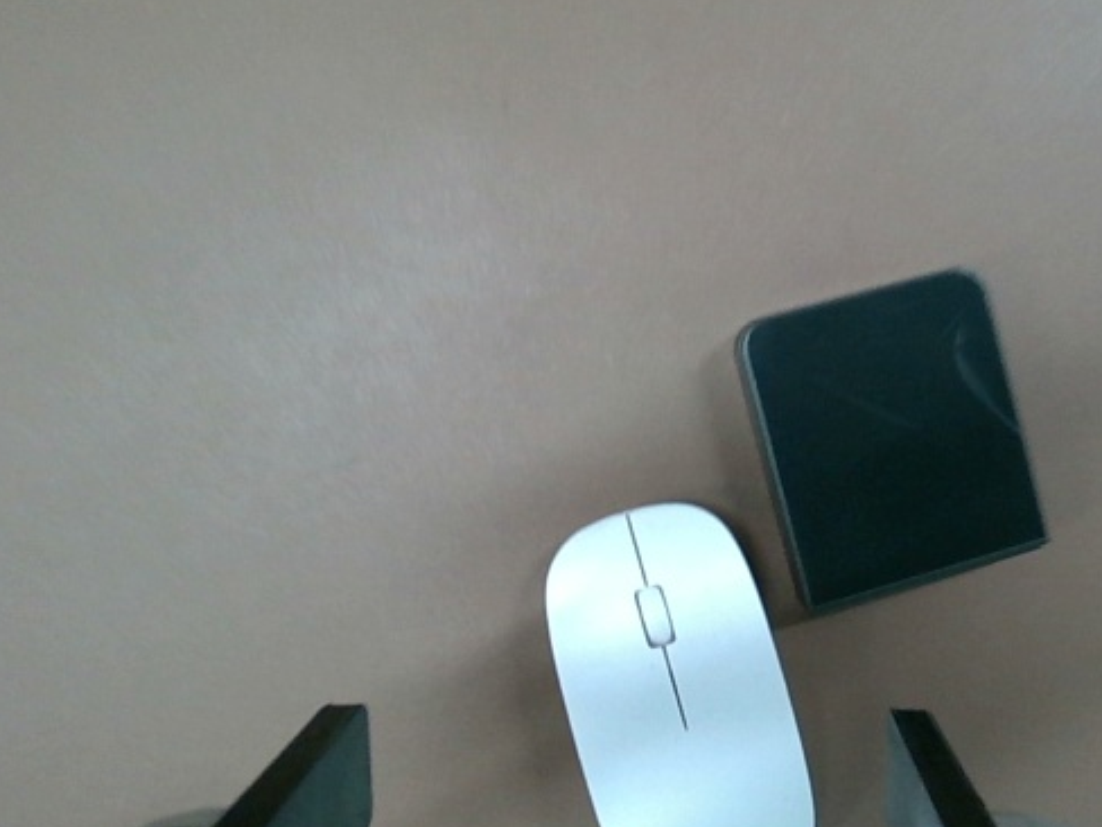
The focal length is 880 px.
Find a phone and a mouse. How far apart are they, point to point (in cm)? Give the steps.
Phone: at (895, 437), depth ≈ 24.1 cm
Mouse: at (678, 701), depth ≈ 22.4 cm
Gap in the image plane ≈ 9.0 cm
Depth gap = 24.1 - 22.4 = 1.7 cm
Total distance = sqrt(gap in the image plane^2 + depth gap^2) = sqrt(9.0^2 + 1.7^2) = 9.2 cm
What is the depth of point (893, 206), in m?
0.259
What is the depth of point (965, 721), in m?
0.263
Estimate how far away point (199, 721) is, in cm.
23.8
